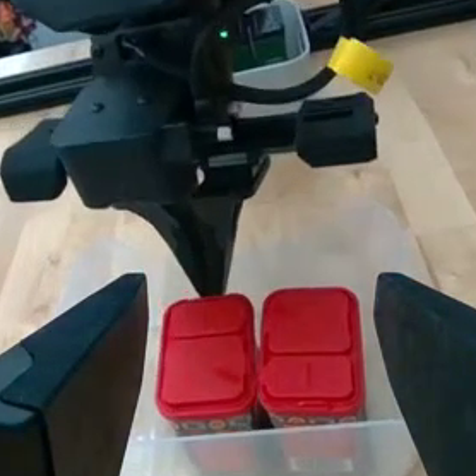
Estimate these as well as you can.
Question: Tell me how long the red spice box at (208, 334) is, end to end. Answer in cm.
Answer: approximately 6.6 cm

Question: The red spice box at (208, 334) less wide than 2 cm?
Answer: no

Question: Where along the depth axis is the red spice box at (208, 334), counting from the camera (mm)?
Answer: approximately 275 mm

